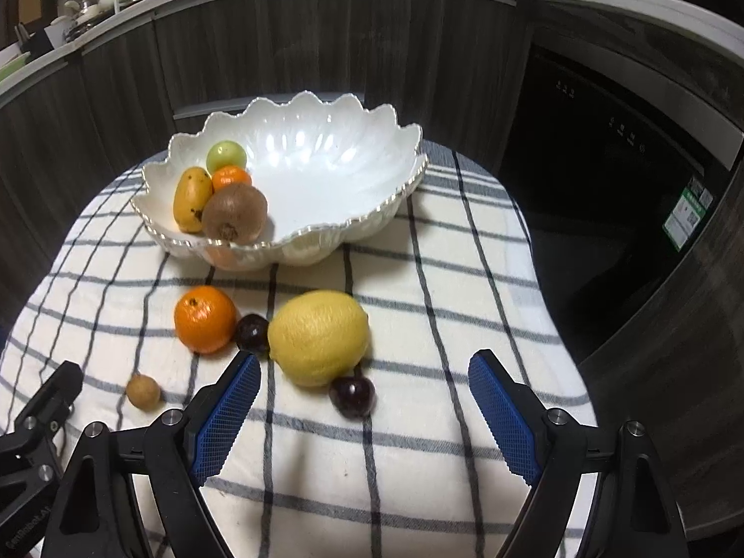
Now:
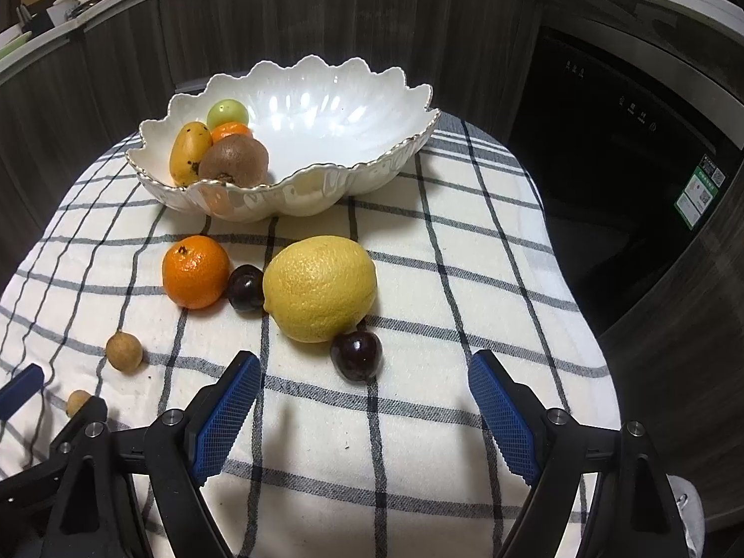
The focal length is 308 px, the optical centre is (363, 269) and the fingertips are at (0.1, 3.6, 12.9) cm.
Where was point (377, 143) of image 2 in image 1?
[370, 185]
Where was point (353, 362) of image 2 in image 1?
[349, 403]
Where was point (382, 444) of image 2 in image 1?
[376, 471]
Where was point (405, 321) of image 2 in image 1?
[396, 362]
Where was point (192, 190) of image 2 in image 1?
[197, 248]
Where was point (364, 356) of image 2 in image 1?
[359, 398]
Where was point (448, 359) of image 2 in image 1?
[434, 395]
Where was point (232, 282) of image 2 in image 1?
[239, 329]
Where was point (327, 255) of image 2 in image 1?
[324, 313]
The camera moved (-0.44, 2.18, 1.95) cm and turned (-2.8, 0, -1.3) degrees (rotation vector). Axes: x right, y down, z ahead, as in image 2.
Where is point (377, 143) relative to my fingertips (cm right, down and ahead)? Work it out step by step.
Same point in image 1: (370, 185)
Lens distortion: too large to triangulate
Estimated depth ≈ 28.5 cm
Right of the camera ≈ 1.4 cm
Down from the camera ≈ -12.4 cm
Offset = (right, down, depth) - fingertips = (1.4, -12.4, 28.5) - (0.1, 3.6, 12.9) = (1.3, -16.0, 15.6) cm
Between the fingers? no
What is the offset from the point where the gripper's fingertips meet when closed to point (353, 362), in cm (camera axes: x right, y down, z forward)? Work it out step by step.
Same point in image 1: (349, 403)
Lens distortion: too large to triangulate
Estimated depth ≈ 14.5 cm
Right of the camera = (x - centre x) * depth / focal length = (353 - 363) * 14.5 / 308 = -0.5 cm
Down from the camera = (y - centre y) * depth / focal length = (362 - 269) * 14.5 / 308 = 4.4 cm
Offset = (right, down, depth) - fingertips = (-0.5, 4.4, 14.5) - (0.1, 3.6, 12.9) = (-0.6, 0.8, 1.6) cm
Between the fingers? maybe
